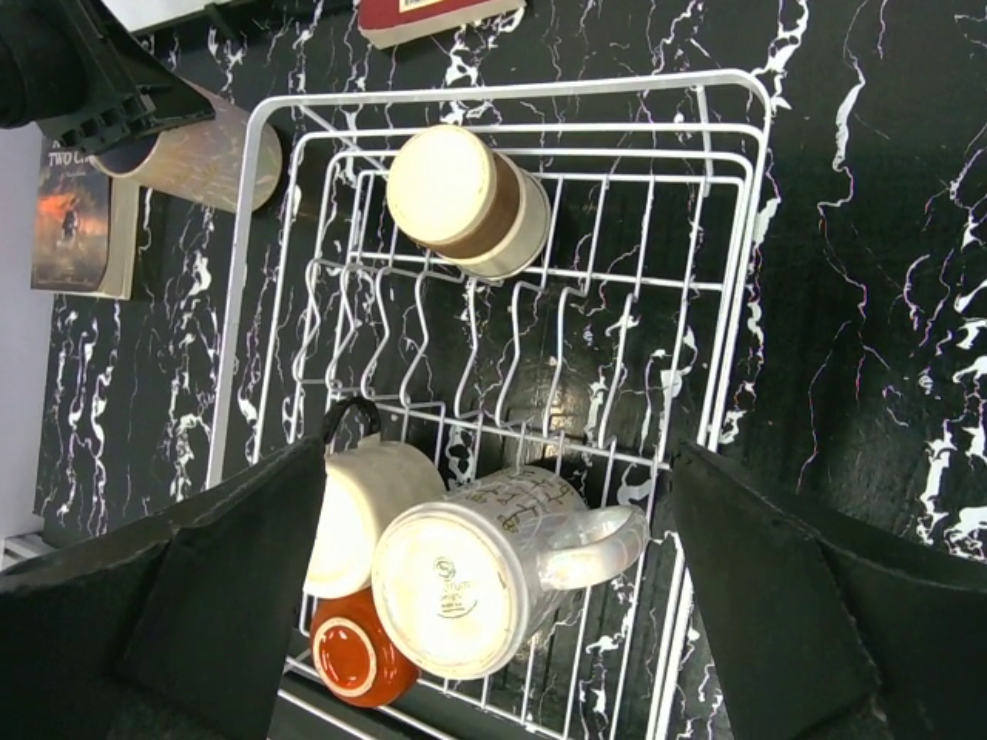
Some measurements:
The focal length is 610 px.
Q1. What's the minimum gripper opening that fits around the cream mug @ [474, 566], in cm? Answer in a sentence.
A1. I'd put it at 7.4 centimeters.

Q2. How much distance separates the camera from the orange mug @ [361, 666], in cm? Answer in a sentence.
A2. I'd say 37.7 centimeters.

Q3. Length of the cream mug @ [474, 566], in cm? Tell me briefly.
A3. 13.4 centimeters end to end.

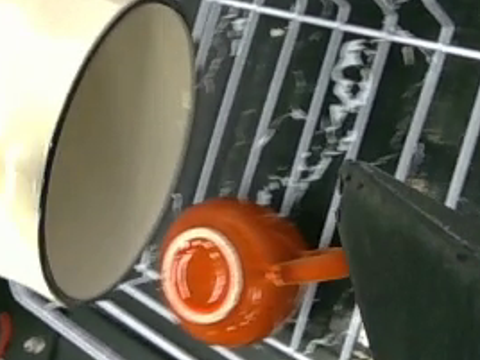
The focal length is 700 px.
Q4. What's the minimum gripper opening that fits around the squat orange-red mug, in cm? Answer in a sentence.
A4. I'd put it at 8.1 centimeters.

Q5. How much distance separates the camera from the squat orange-red mug, in cm? Answer in a sentence.
A5. I'd say 36.7 centimeters.

